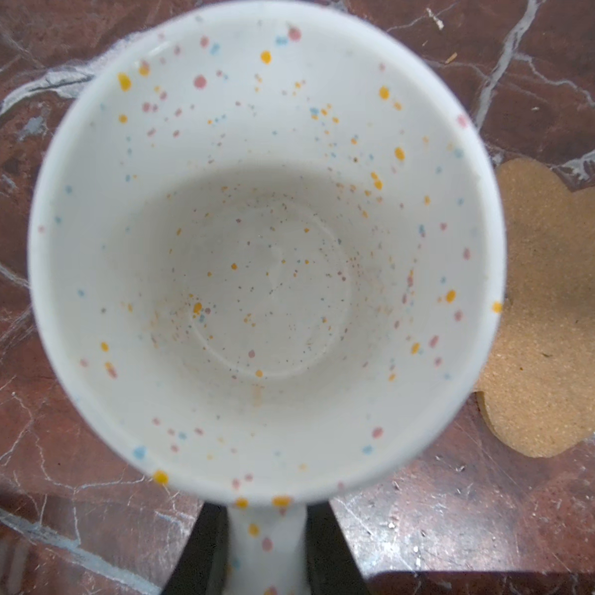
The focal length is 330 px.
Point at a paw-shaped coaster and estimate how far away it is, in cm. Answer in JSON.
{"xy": [583, 350], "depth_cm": 15.4}
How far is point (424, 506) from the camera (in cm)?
16.1
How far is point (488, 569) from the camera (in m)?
0.160
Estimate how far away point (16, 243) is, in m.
0.169
